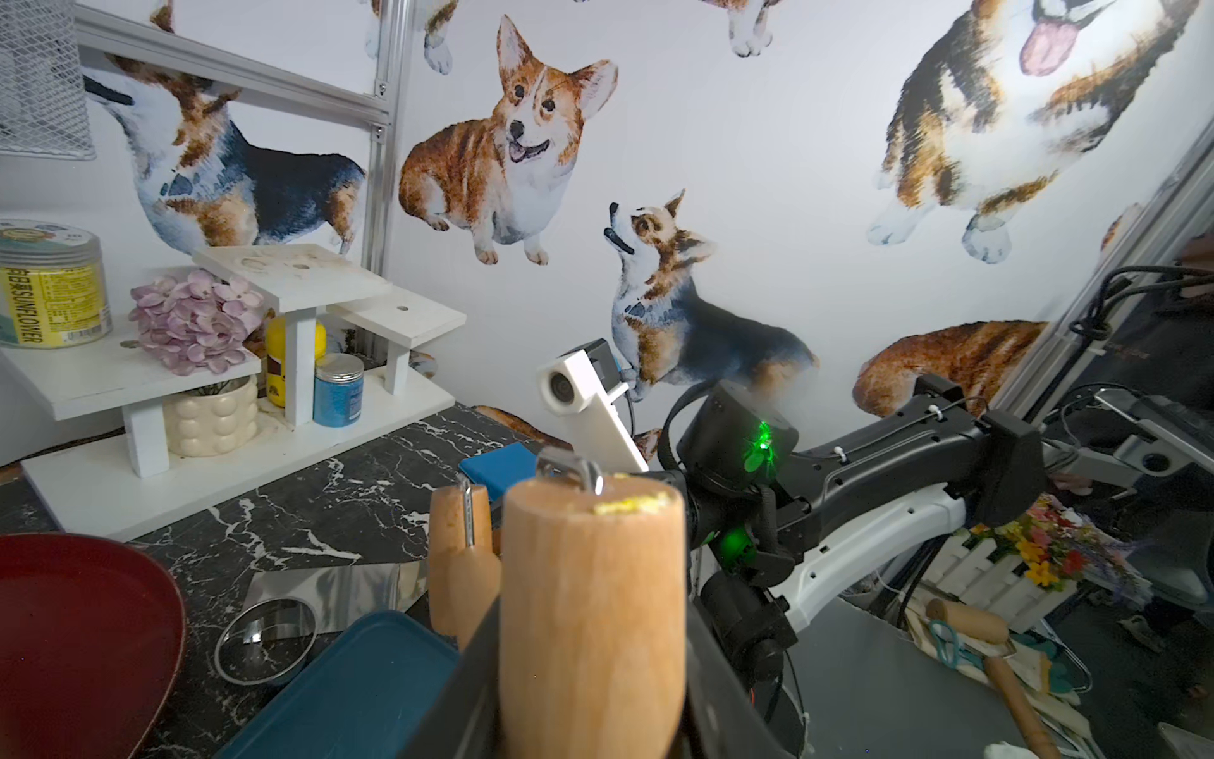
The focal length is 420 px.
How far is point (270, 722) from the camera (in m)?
0.338
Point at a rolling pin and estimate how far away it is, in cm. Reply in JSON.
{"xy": [592, 662], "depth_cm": 6.5}
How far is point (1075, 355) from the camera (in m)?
0.496
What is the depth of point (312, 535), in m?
0.488
